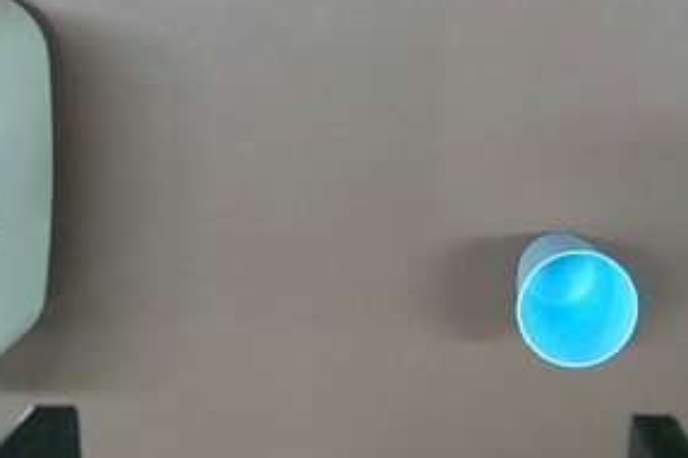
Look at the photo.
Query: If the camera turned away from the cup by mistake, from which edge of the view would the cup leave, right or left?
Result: Right
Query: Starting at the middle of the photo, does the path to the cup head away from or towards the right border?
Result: Towards
